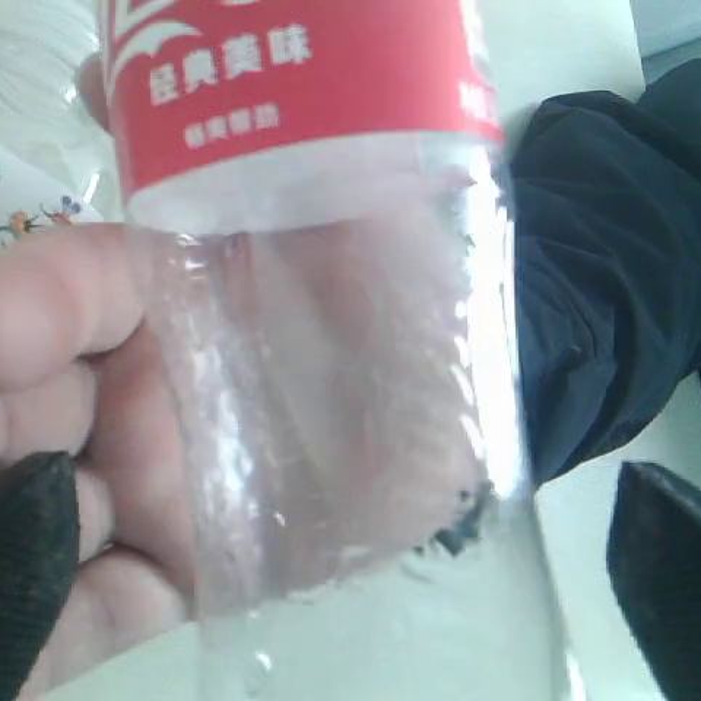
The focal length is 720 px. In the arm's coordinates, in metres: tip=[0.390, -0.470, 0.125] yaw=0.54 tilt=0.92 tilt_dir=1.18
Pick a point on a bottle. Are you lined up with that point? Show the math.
Bottle: pixel (9, 86)
Going straight down, the gripper lands at: (9, 469)
Offset right in the picture: about -0.006 m
Offset up in the picture: about 0.119 m
Picture right, in the arm's axes = (cos(yaw), sin(yaw)) = (cos(0.54), sin(0.54)) = (0.858, 0.514)
Picture up, in the arm's axes = (-sin(yaw), cos(yaw)) = (-0.514, 0.858)
Move = offset right * picture right + offset up * picture up = -0.006 * (0.858, 0.514) + 0.119 * (-0.514, 0.858) = (-0.066, 0.099) m
Goal = tip + move = (0.390, -0.470) + (-0.066, 0.099) = (0.324, -0.371) m
Distance to move = sqrt((-0.066)^2 + 0.099^2) = 0.119 m
Lined up (within 0.02 m)? 0.119 >= 0.02, so no
